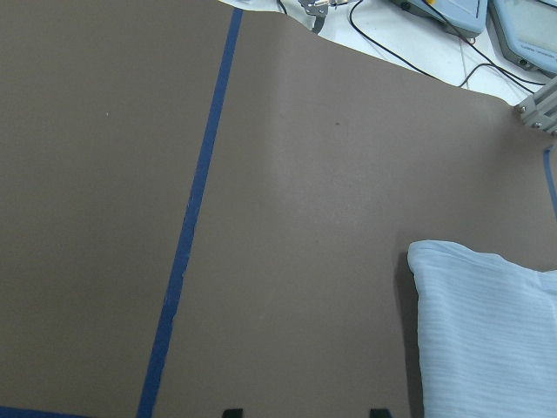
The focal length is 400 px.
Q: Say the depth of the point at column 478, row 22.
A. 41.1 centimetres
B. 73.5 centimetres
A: B
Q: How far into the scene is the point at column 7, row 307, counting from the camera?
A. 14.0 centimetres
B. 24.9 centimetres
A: B
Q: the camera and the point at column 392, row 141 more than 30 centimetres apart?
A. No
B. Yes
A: B
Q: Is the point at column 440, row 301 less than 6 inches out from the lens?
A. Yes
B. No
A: B
